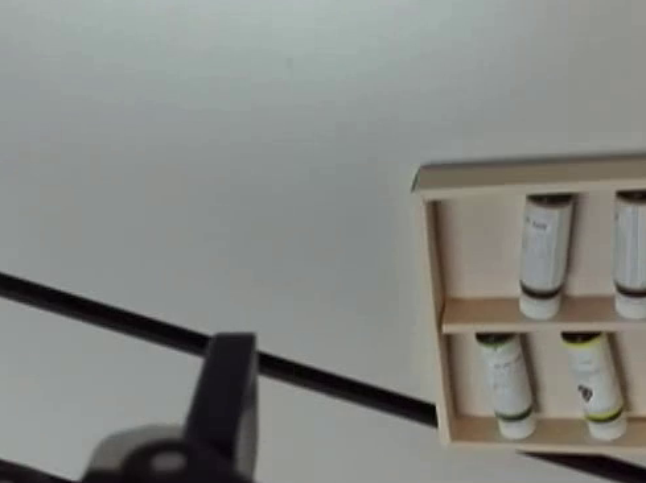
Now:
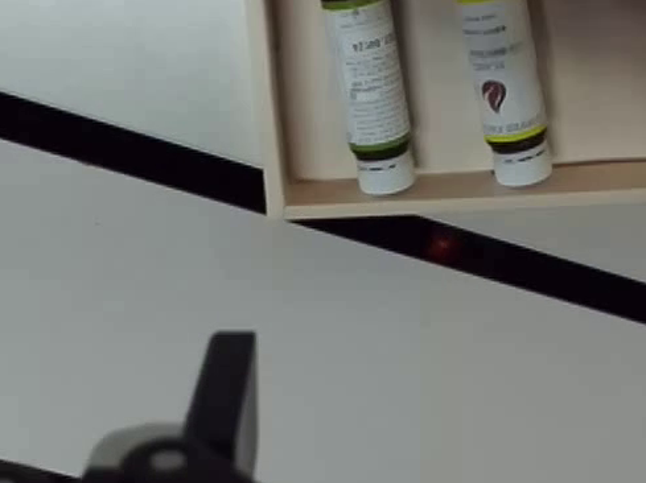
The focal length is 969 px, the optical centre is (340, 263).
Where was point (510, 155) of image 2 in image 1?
[598, 424]
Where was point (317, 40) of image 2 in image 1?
[474, 359]
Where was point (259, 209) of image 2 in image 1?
[437, 427]
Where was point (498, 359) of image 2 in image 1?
out of view
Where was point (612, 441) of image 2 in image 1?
out of view
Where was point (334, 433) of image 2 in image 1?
out of view
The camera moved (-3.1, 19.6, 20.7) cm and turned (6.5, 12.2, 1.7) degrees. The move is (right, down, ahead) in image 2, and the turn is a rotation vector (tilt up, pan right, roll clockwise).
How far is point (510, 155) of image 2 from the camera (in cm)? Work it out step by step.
In image 1: (598, 424)
Lens distortion: small
Without the rotation = (598, 424) rotated by (-6.5, -12.2, -1.7) degrees = (396, 528)
Disparity in y = 528 - 155 = 373 px
Pixels from centre = 528 - 263 = 265 px
Depth = (focal length * move down - pixels from centre * move ahead) / disparity = (969 * 19.6 - 265 * 20.7) / 373 = (18992.4 - 5485.5) / 373 = 13506.9 / 373 = 36.2 cm
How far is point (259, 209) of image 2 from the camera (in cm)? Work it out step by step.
In image 1: (437, 427)
Lens distortion: small
Without the rotation = (437, 427) rotated by (-6.5, -12.2, -1.7) degrees = (236, 543)
Disparity in y = 543 - 209 = 334 px
Pixels from centre = 543 - 263 = 280 px
Depth = (focal length * move down - pixels from centre * move ahead) / disparity = (969 * 19.6 - 280 * 20.7) / 334 = (18992.4 - 5796) / 334 = 13196.4 / 334 = 39.5 cm
